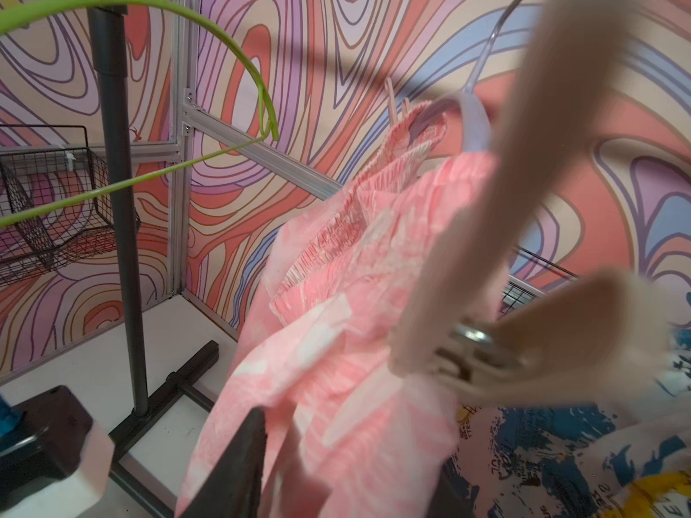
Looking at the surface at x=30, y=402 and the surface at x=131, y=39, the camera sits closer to the surface at x=30, y=402.
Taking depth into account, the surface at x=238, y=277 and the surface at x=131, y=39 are four hundred eighty-three millimetres apart.
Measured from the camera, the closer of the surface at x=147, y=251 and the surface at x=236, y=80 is the surface at x=236, y=80.
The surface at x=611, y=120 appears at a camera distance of three hundred sixty-four millimetres.
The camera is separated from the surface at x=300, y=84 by five hundred four millimetres.
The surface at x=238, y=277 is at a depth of seven hundred twenty-one millimetres.
